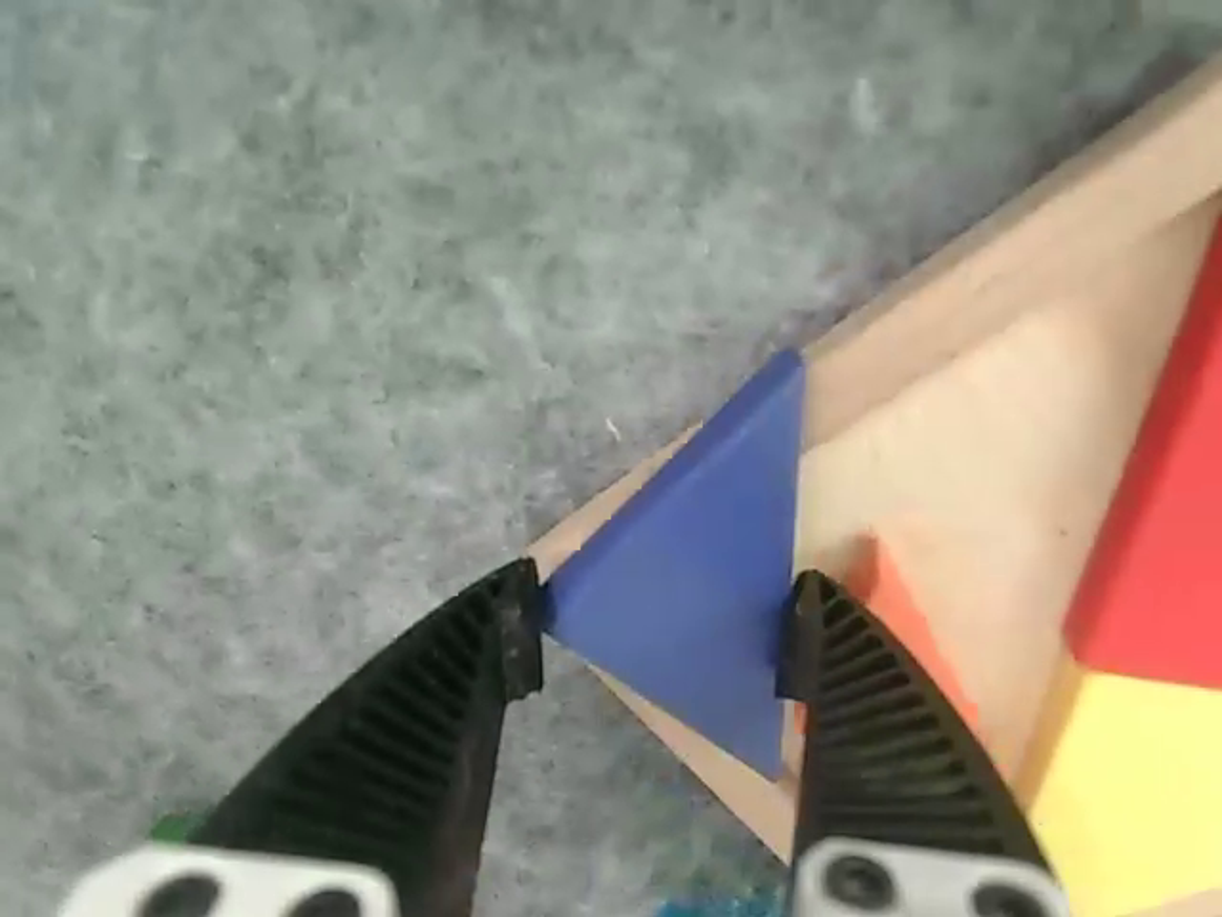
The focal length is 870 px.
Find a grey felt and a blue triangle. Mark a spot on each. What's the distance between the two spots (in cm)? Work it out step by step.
Grey felt: pixel (371, 276), depth ≈ 13.1 cm
Blue triangle: pixel (669, 600), depth ≈ 11.9 cm
Difference in the image plane ≈ 6.4 cm
Depth difference = 13.1 − 11.9 = 1.2 cm
Total distance = √(difference in the image plane² + depth difference²) = √(6.4² + 1.2²) = 6.5 cm
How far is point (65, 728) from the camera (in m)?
0.190
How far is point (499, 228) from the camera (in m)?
0.125
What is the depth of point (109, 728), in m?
0.188
